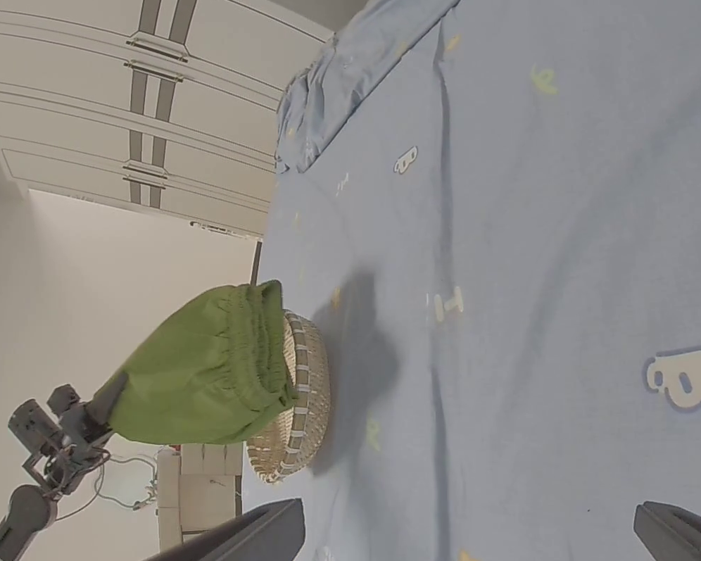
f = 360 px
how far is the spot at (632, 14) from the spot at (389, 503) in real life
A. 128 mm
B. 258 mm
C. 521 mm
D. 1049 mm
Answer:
C
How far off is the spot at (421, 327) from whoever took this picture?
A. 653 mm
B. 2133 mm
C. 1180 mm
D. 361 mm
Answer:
D
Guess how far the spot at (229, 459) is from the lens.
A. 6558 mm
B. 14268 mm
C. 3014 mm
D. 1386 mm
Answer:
C
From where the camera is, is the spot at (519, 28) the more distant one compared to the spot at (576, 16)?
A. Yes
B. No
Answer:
A
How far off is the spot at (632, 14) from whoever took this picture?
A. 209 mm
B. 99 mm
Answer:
A
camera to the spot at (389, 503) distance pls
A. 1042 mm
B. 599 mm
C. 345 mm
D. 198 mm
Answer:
C
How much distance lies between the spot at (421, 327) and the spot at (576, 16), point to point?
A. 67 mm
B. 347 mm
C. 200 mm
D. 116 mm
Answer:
B
